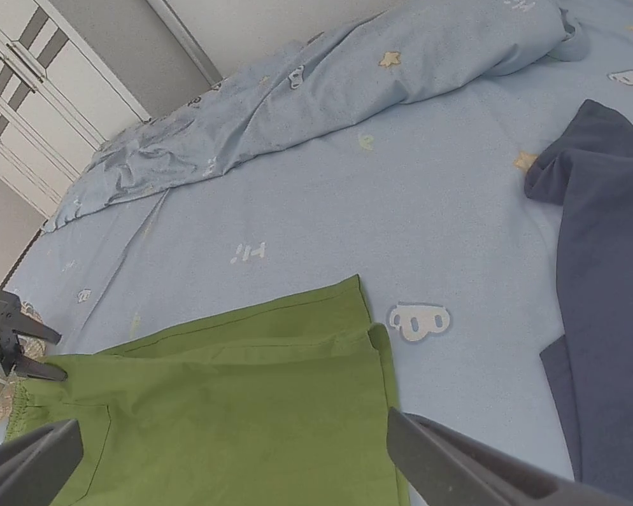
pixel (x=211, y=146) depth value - 61.0 centimeters
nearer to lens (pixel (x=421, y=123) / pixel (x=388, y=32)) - pixel (x=421, y=123)
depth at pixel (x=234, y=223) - 47.6 centimeters
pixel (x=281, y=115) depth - 55.1 centimeters
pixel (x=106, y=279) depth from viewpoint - 54.3 centimeters
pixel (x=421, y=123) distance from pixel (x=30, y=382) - 65.9 centimeters
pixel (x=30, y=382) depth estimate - 32.9 centimeters
